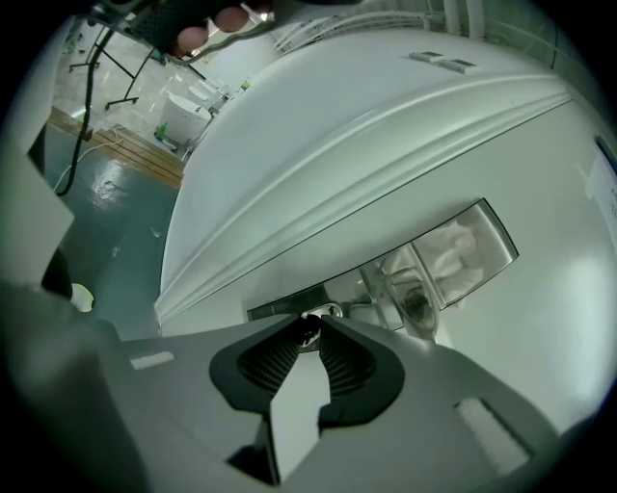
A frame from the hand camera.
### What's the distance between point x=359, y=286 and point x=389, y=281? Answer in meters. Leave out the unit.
0.028

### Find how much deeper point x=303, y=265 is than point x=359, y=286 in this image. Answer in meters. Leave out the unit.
0.047

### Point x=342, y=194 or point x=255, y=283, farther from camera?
point x=255, y=283

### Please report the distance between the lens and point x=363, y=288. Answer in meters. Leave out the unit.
0.124

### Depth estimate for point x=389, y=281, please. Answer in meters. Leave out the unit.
0.114

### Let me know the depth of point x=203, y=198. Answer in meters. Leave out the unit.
0.405

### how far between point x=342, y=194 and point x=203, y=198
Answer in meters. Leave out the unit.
0.465

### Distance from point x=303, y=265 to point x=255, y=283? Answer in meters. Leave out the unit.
0.086

